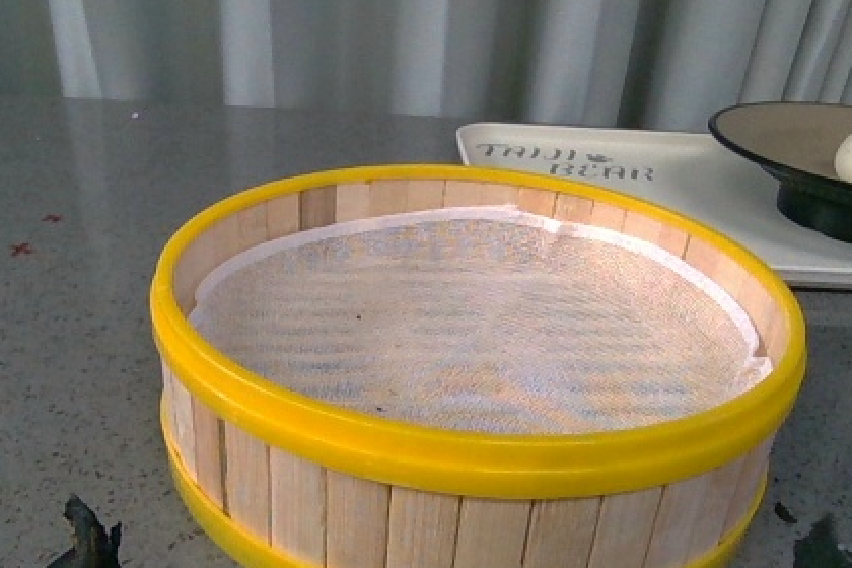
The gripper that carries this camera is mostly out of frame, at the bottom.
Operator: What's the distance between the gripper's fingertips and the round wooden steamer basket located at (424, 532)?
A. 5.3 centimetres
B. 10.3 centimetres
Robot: B.
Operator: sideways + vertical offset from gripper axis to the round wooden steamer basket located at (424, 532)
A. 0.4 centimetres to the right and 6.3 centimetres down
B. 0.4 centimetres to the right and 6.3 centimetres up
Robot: A.
